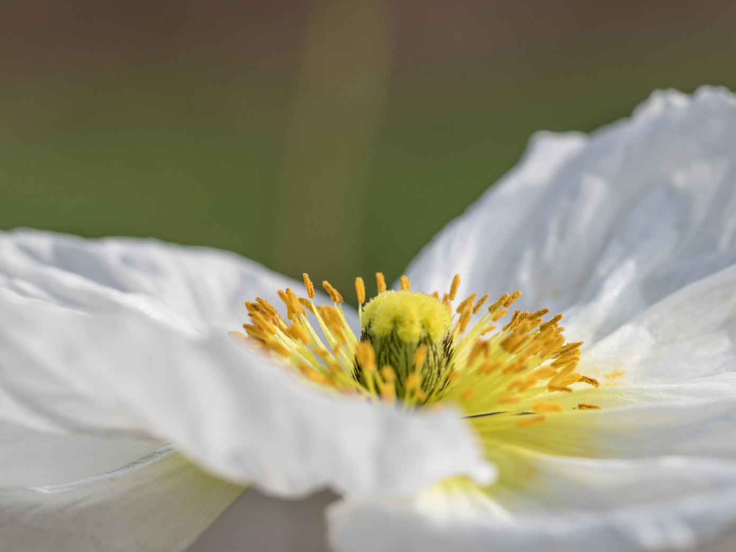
What's the depth to the yellow stigma disc located at (407,316)?
a: 6.7 cm
b: 3.6 cm
c: 12.3 cm
d: 2.0 cm
c
Tell me which of the white petal located at (644,489) and the flower center located at (424,351) sits nearer to the lens.
a: the white petal
b: the flower center
a
How far from the fuzzy green ovary located at (407,335) is the white petal located at (644,489)?
a: 2.8 cm
b: 1.3 cm
a
Given the surface at (636,533) and the fuzzy green ovary located at (407,335), return the one farther from the camera.
a: the surface at (636,533)
b: the fuzzy green ovary located at (407,335)
b
